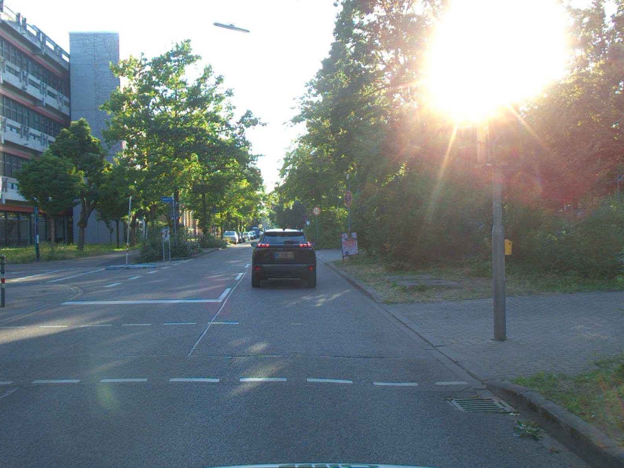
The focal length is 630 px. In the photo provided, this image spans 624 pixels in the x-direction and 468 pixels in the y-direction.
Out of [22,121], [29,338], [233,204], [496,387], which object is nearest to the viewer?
[496,387]

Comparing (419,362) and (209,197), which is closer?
(419,362)

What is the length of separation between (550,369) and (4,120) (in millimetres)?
47579

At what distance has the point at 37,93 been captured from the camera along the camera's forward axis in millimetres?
52497

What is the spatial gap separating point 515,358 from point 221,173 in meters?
46.7

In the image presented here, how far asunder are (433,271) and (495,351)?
1036cm

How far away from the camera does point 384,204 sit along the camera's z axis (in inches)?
852

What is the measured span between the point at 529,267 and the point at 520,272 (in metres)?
0.25

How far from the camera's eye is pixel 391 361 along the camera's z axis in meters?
7.80

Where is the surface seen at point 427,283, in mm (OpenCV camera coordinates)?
(2712, 1113, 14915)

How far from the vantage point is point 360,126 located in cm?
2583

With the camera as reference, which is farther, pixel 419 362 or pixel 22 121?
pixel 22 121

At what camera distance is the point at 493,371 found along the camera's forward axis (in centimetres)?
714

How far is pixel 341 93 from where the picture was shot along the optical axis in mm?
27028

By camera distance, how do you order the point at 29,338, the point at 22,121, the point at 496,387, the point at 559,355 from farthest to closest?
the point at 22,121 → the point at 29,338 → the point at 559,355 → the point at 496,387

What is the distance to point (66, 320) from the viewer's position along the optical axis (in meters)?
11.3

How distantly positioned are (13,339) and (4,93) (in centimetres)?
4474

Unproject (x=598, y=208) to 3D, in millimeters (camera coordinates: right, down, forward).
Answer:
(7044, -605, 15670)

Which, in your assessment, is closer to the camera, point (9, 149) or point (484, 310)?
point (484, 310)

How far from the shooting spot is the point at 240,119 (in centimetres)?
3913

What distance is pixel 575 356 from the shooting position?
747 cm

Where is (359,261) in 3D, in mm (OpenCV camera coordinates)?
(1899, 1039, 25291)

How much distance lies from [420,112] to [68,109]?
48711 millimetres
